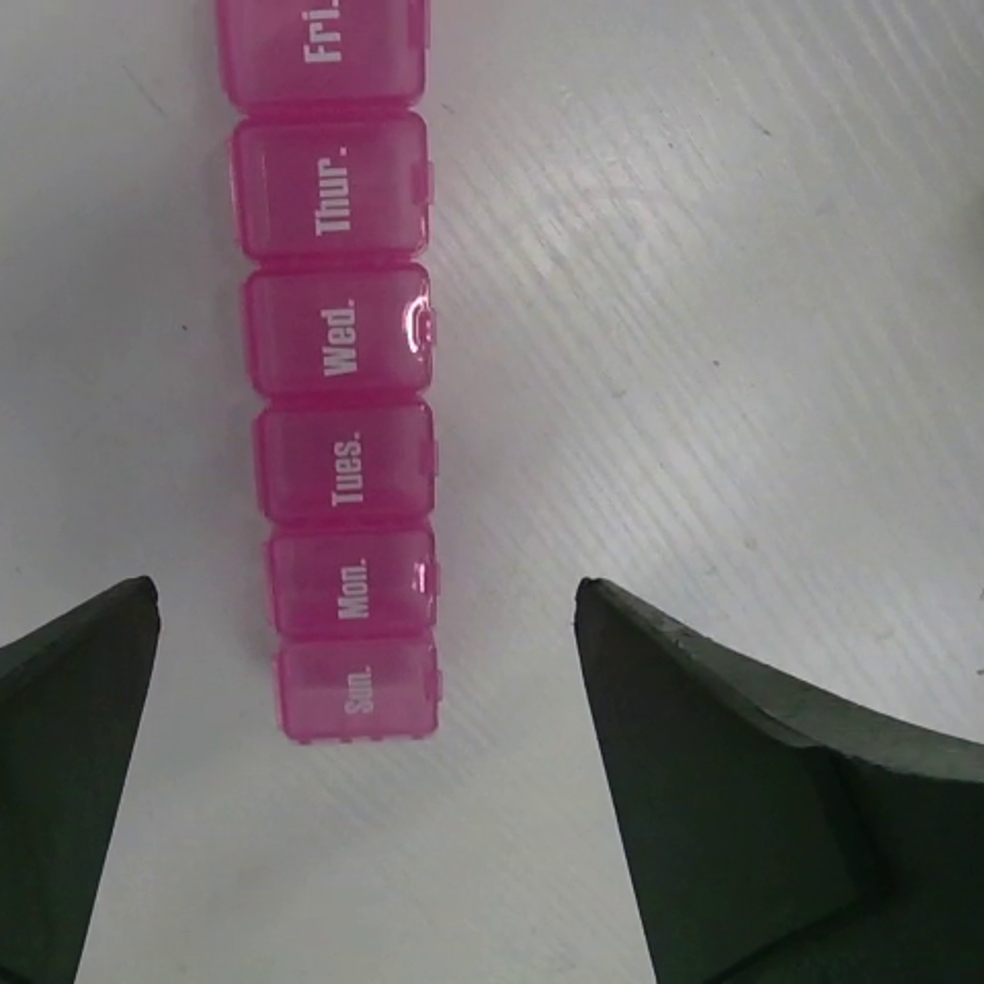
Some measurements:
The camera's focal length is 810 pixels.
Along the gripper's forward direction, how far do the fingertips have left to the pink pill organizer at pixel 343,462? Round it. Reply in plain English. For the fingertips to be even with the pink pill organizer at pixel 343,462, the arm must advance 4 cm.
